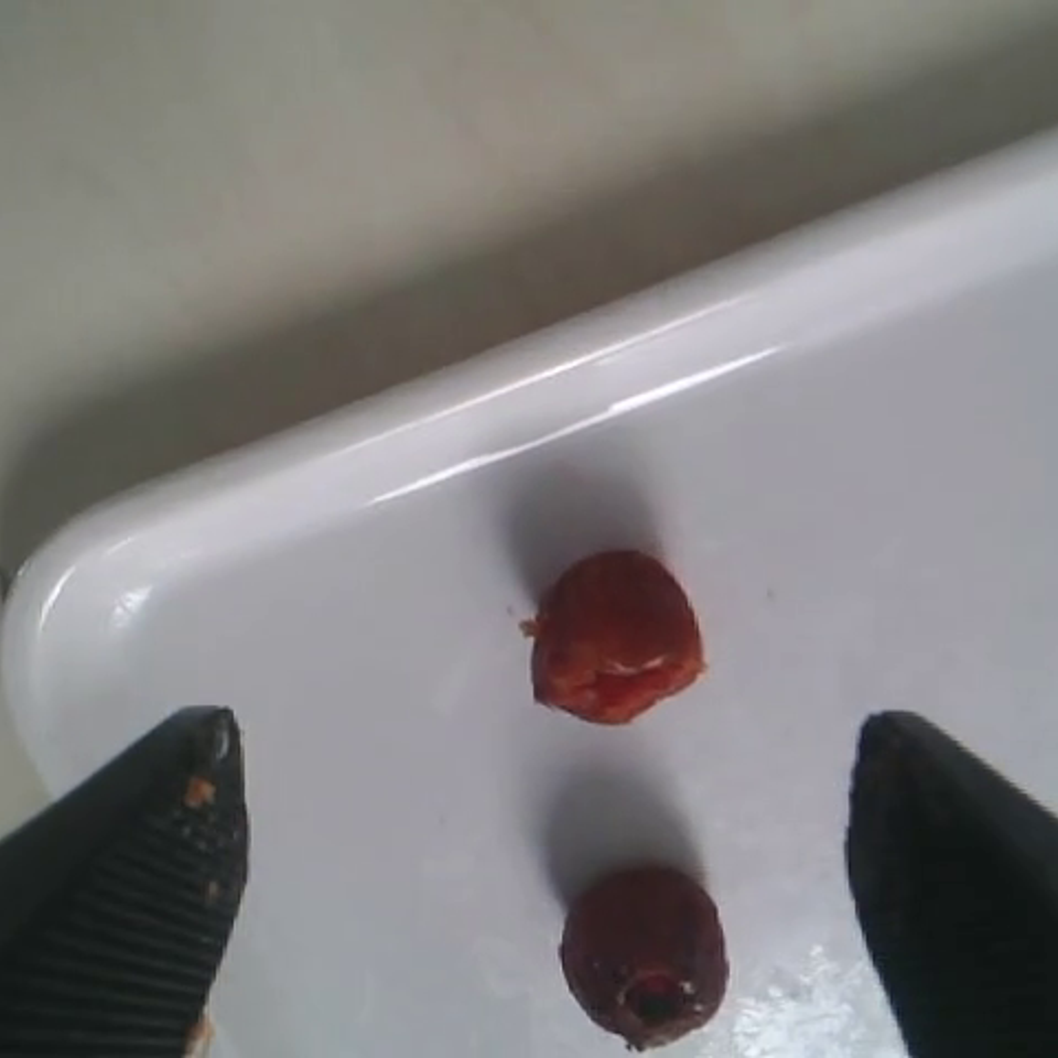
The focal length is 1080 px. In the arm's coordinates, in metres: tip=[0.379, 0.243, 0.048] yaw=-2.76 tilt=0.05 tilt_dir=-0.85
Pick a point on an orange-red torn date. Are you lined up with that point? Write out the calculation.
Orange-red torn date: at (613, 633)
Spot straight below the gripper: (545, 581)
Offset right in the picture ≈ 0.011 m
Offset up in the picture ≈ -0.003 m
Picture right, in the arm's axes = (cos(yaw), sin(yaw)) = (cos(-2.76), sin(-2.76)) = (-0.928, -0.372)
Picture up, in the arm's axes = (-sin(yaw), cos(yaw)) = (0.372, -0.928)
Move = offset right * picture right + offset up * picture up = 0.011 * (-0.928, -0.372) + (-0.003) * (0.372, -0.928) = (-0.011, -0.001) m
Target = tip + move = (0.379, 0.243) + (-0.011, -0.001) = (0.368, 0.242) m
Distance to move = sqrt((-0.011)^2 + (-0.001)^2) = 0.011 m
Lined up (within 0.02 m)? 0.011 < 0.02, so yes
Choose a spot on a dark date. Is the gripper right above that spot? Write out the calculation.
Dark date: at (644, 955)
Spot straight below the gripper: (545, 581)
Offset right in the picture ≈ 0.018 m
Offset up in the picture ≈ -0.061 m
Picture right, in the arm's axes = (cos(yaw), sin(yaw)) = (cos(-2.76), sin(-2.76)) = (-0.928, -0.372)
Picture up, in the arm's axes = (-sin(yaw), cos(yaw)) = (0.372, -0.928)
Move = offset right * picture right + offset up * picture up = 0.018 * (-0.928, -0.372) + (-0.061) * (0.372, -0.928) = (-0.039, 0.050) m
Target = tip + move = (0.379, 0.243) + (-0.039, 0.050) = (0.340, 0.293) m
Distance to move = sqrt((-0.039)^2 + 0.050^2) = 0.063 m
Lined up (within 0.02 m)? 0.063 >= 0.02, so no
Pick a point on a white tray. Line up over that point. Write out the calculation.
White tray: at (992, 355)
Spot straight below the gripper: (545, 581)
Offset right in the picture ≈ 0.069 m
Offset up in the picture ≈ 0.036 m
Picture right, in the arm's axes = (cos(yaw), sin(yaw)) = (cos(-2.76), sin(-2.76)) = (-0.928, -0.372)
Picture up, in the arm's axes = (-sin(yaw), cos(yaw)) = (0.372, -0.928)
Move = offset right * picture right + offset up * picture up = 0.069 * (-0.928, -0.372) + 0.036 * (0.372, -0.928) = (-0.051, -0.059) m
Target = tip + move = (0.379, 0.243) + (-0.051, -0.059) = (0.328, 0.184) m
Distance to move = sqrt((-0.051)^2 + (-0.059)^2) = 0.078 m
Lined up before the move (within 0.02 m)? 0.078 >= 0.02, so no
